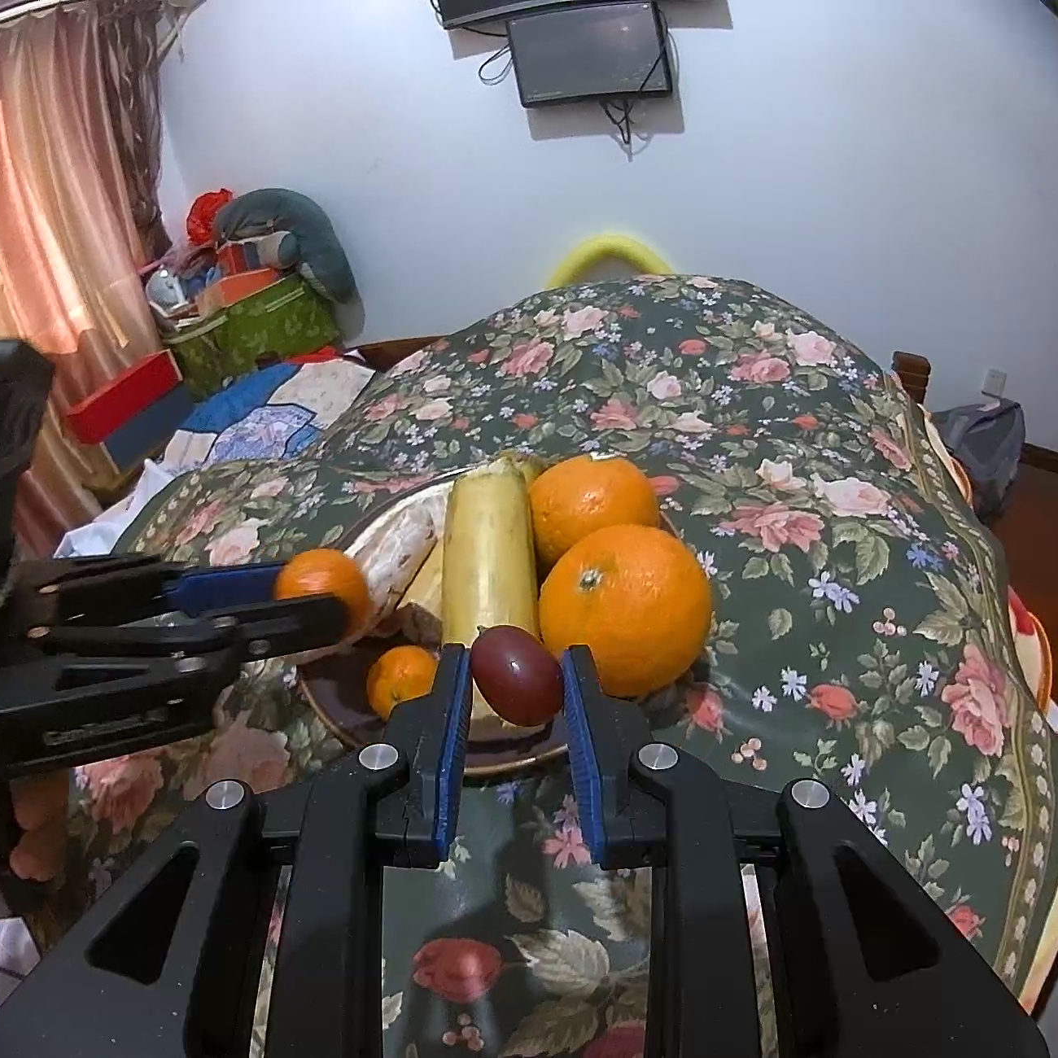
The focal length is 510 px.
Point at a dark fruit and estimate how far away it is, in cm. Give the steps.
Pixel: (518, 677)
Edge pixels: (485, 702), (545, 648)
Span in pixels = √((545 − 485)² + (702 − 648)²) = 81 px
Physical span ≈ 1.9 cm
Distance from the camera = focal length × physical span ÷ span in pixels = 510 × 1.9 ÷ 81 = 12.0 cm
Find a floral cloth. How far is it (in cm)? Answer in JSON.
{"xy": [861, 662], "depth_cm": 18.5}
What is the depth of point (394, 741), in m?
0.08
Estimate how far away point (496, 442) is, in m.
0.46
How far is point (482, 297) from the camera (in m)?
1.46
